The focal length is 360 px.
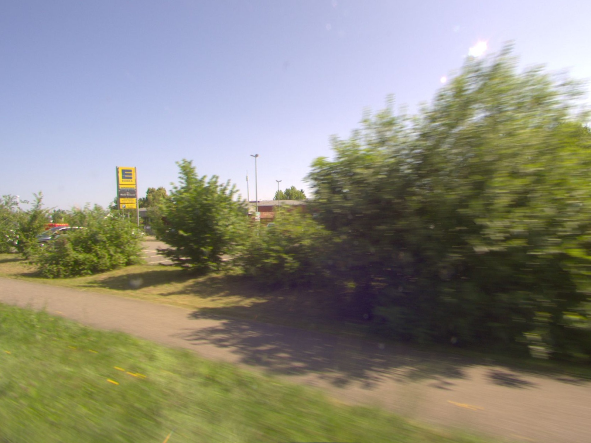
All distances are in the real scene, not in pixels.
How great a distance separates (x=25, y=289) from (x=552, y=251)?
12.1 m

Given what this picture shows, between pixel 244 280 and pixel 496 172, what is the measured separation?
7544 mm

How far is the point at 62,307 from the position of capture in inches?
311

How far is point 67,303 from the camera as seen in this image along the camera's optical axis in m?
8.38

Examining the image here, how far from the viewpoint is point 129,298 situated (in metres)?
8.78

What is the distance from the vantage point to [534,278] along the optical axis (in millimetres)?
4786

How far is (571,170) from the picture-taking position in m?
4.30

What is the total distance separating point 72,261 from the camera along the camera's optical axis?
14.0m

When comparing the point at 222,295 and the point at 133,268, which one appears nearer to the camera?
the point at 222,295

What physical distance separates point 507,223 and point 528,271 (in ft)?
2.28

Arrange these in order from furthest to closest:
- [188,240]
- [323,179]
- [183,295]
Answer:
1. [188,240]
2. [183,295]
3. [323,179]

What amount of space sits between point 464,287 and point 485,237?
68 centimetres

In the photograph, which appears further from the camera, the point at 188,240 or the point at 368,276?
the point at 188,240

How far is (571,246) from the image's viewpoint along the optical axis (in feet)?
14.8

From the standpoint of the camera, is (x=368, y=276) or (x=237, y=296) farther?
(x=237, y=296)

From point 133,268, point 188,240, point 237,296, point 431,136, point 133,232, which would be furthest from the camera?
point 133,232

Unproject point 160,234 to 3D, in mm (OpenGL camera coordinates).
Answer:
(-4241, -388, -11691)

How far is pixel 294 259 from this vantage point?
9474 millimetres

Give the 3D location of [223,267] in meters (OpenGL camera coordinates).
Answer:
(-2.12, -1.29, -10.81)

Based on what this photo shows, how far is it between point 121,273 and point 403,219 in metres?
11.4

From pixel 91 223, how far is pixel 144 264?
8.14 ft

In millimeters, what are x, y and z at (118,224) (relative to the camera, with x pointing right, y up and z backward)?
(-7177, -130, -15251)

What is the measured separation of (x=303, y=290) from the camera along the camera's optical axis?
9.02 metres
